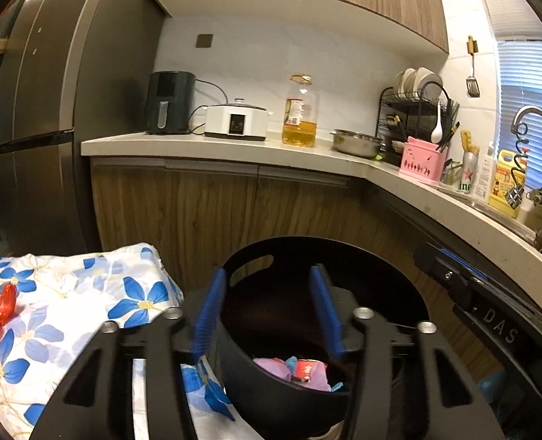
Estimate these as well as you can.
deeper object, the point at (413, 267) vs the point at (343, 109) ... point at (343, 109)
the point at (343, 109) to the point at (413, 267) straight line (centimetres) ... 99.4
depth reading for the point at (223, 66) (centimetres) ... 96.0
